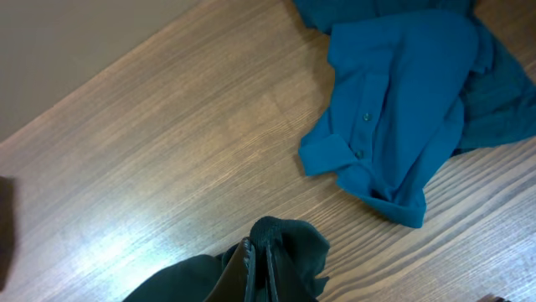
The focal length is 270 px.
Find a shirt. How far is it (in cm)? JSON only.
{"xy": [382, 139], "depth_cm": 39.8}
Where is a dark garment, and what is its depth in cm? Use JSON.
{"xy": [497, 96], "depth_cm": 40.1}
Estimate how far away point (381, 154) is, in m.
0.39
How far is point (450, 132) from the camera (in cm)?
36.6
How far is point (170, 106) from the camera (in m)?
0.55
